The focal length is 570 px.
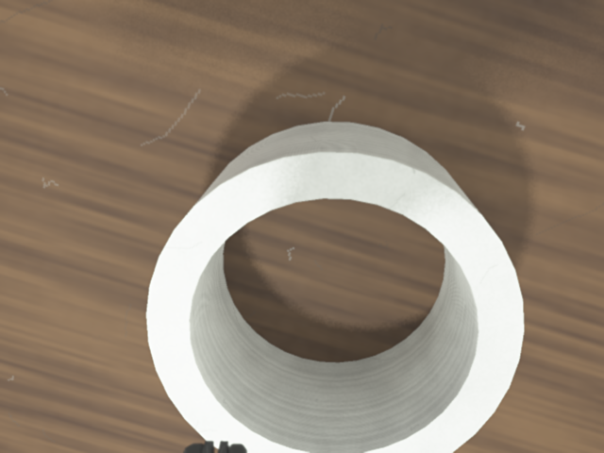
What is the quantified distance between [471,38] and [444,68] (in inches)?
0.45

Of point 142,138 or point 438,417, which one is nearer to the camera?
point 438,417

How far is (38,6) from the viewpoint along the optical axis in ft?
0.57

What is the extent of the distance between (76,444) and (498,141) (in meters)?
0.20

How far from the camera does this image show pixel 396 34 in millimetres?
171

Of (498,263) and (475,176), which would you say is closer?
(498,263)

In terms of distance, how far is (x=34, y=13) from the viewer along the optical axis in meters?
0.17

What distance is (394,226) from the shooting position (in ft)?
0.62

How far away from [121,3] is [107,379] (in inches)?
5.28

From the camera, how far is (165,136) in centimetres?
18.5

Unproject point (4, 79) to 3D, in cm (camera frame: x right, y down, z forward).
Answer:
(-9.5, -4.7, 18.2)

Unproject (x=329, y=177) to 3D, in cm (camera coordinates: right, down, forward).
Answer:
(0.7, -1.2, 13.7)

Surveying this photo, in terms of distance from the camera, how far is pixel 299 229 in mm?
192

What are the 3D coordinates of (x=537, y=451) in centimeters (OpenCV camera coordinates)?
(8.9, 8.5, 21.5)

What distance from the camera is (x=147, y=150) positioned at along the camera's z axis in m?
0.19

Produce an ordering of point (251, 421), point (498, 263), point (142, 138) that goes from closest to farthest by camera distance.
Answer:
1. point (498, 263)
2. point (251, 421)
3. point (142, 138)

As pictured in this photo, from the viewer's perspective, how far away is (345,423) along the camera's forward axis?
175 mm

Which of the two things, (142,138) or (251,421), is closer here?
(251,421)

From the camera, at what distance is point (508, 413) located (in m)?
0.21

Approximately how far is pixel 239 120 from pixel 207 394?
8.4 cm

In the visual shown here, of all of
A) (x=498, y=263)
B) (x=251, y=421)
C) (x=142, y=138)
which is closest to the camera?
(x=498, y=263)

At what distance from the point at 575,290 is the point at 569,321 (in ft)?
0.04

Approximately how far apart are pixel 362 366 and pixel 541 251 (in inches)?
2.84
